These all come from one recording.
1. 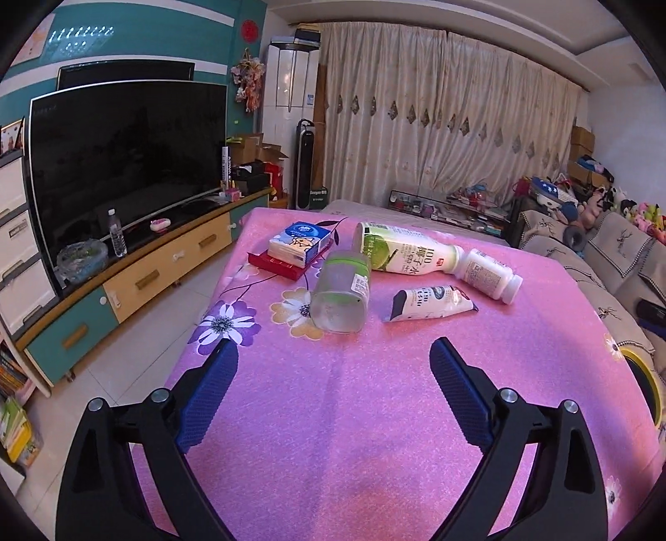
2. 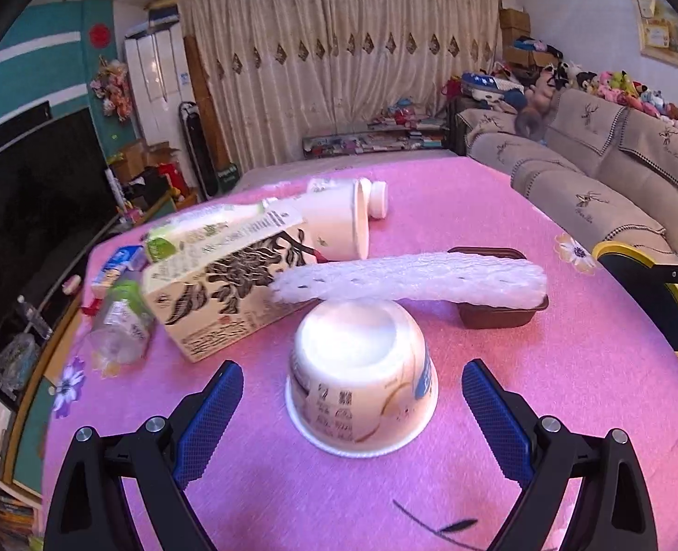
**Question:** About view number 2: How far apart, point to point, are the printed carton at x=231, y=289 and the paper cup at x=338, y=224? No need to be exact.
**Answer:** ~0.1m

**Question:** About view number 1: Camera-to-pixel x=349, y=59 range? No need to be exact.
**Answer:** About 2.0m from the camera.

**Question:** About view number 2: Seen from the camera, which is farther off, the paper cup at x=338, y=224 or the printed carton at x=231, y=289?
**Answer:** That would be the paper cup.

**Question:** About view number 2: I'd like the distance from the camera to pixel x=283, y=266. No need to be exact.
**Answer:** Roughly 0.2m.

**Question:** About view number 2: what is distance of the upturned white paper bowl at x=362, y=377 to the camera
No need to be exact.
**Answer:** It's roughly 0.1m from the lens.

